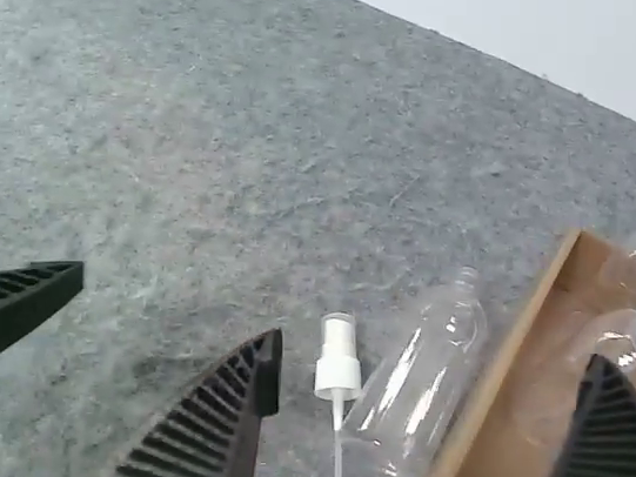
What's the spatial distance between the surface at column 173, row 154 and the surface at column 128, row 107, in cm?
5.9 centimeters
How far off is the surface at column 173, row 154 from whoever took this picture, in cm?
40.3 centimeters
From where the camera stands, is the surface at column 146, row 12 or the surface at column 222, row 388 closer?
the surface at column 222, row 388
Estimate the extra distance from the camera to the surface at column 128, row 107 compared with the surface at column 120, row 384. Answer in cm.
12.2 centimeters
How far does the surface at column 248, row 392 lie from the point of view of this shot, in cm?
10.9 centimeters
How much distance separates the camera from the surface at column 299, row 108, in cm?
44.4 centimeters
